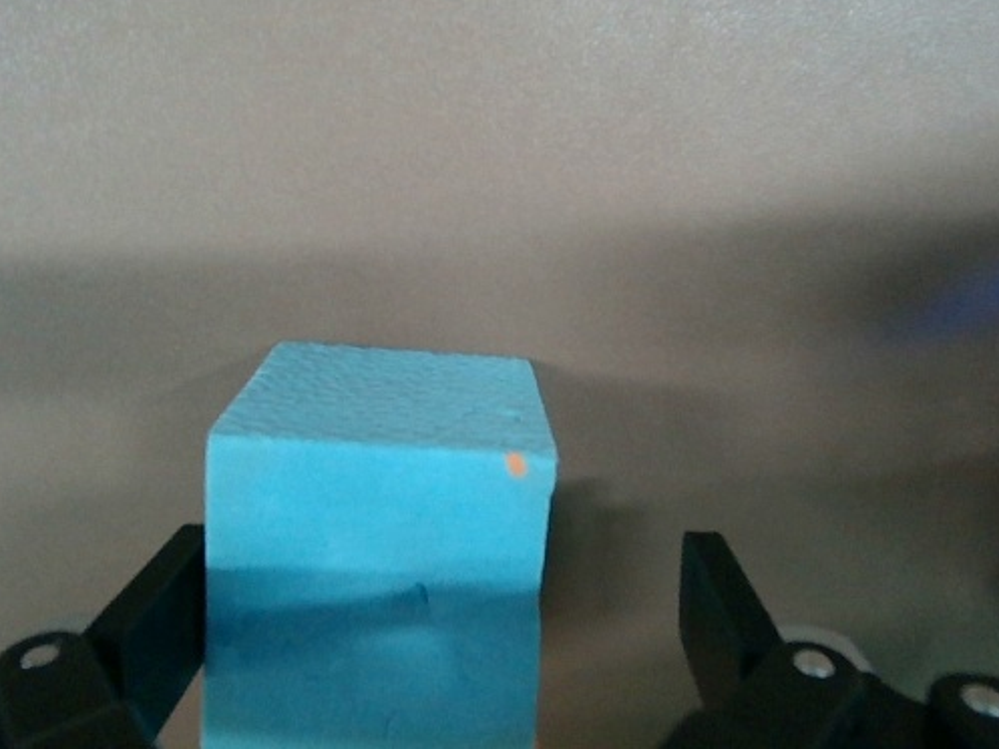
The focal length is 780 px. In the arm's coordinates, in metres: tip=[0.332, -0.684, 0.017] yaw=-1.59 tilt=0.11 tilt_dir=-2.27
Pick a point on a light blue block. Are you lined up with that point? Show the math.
Light blue block: pixel (380, 547)
Spot straight below the gripper: (453, 569)
Gap right in the image: about -0.011 m
Gap up in the image: about 0.023 m
Image right, in the arm's axes = (cos(yaw), sin(yaw)) = (cos(-1.59), sin(-1.59)) = (-0.019, -1.000)
Image up, in the arm's axes = (-sin(yaw), cos(yaw)) = (1.000, -0.019)
Move = gap right * image right + gap up * image up = -0.011 * (-0.019, -1.000) + 0.023 * (1.000, -0.019) = (0.023, 0.011) m
Target = tip + move = (0.332, -0.684) + (0.023, 0.011) = (0.355, -0.673) m
Length of the move = sqrt(0.023^2 + 0.011^2) = 0.025 m
Lined up (within 0.02 m)? 0.025 >= 0.02, so no
